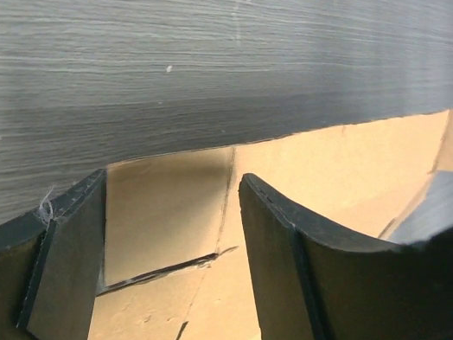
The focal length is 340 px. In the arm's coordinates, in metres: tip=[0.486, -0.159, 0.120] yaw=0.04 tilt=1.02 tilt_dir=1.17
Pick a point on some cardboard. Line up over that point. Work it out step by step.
Cardboard: pixel (364, 175)
Where the gripper would land: (164, 172)
Error right in the image: about 0.168 m
Error up in the image: about -0.011 m
Image right, in the arm's axes = (cos(yaw), sin(yaw)) = (cos(0.04), sin(0.04)) = (0.999, 0.040)
Image up, in the arm's axes = (-sin(yaw), cos(yaw)) = (-0.040, 0.999)
Move = error right * image right + error up * image up = 0.168 * (0.999, 0.040) + (-0.011) * (-0.040, 0.999) = (0.168, -0.004) m
New position = tip + move = (0.486, -0.159) + (0.168, -0.004) = (0.654, -0.163) m
Distance to move = sqrt(0.168^2 + (-0.004)^2) = 0.168 m
Lined up to begin with (within 0.02 m)? 0.168 >= 0.02, so no
